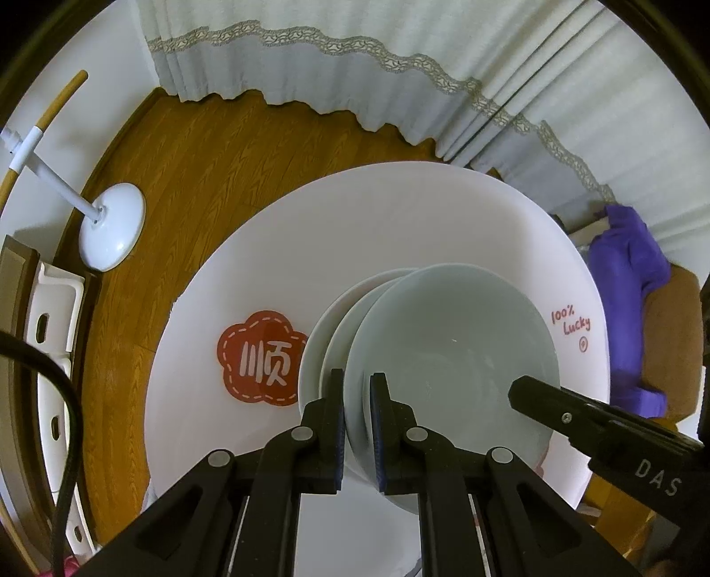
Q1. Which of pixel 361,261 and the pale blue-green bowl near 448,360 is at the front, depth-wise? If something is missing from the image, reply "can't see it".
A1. The pale blue-green bowl near 448,360 is nearer the lens.

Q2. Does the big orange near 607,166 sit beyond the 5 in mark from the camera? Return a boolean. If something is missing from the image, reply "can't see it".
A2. can't see it

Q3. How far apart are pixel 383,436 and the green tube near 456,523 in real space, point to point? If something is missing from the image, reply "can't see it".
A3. can't see it

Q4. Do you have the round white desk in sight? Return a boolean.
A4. True

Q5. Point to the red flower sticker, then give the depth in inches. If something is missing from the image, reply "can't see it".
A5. 262,362, 8.1 in

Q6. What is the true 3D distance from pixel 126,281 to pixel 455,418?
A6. Just about 45.5 in.

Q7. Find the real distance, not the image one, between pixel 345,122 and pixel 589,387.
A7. That's roughly 50.2 in.

